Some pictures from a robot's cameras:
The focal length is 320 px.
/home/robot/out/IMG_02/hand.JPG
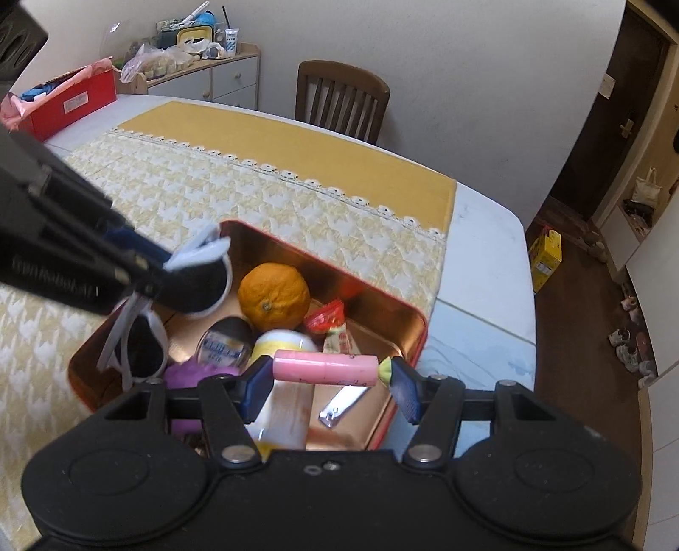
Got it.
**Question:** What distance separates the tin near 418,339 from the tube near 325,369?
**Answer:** 9.1 cm

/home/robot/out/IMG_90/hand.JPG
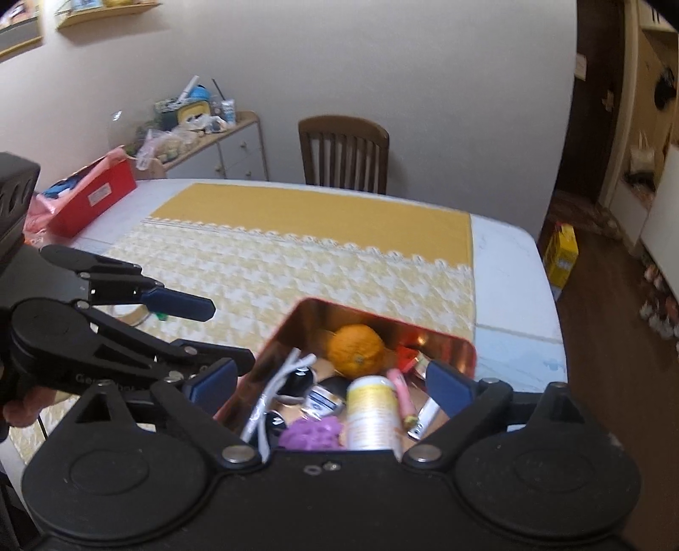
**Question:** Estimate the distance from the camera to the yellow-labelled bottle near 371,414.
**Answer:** 23.7 cm

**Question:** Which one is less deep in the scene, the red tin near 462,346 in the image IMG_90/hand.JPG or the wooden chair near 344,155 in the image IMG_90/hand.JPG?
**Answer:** The red tin

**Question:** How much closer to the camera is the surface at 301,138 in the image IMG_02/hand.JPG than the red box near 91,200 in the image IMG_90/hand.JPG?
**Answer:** 16.9 cm

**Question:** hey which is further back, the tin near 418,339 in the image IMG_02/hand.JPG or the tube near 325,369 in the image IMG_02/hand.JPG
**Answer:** The tin

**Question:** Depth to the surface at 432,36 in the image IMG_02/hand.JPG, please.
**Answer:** 78.6 cm

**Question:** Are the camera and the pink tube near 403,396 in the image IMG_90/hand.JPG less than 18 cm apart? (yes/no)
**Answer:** No

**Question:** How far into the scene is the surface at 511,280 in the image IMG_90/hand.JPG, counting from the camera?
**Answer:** 41.5 cm

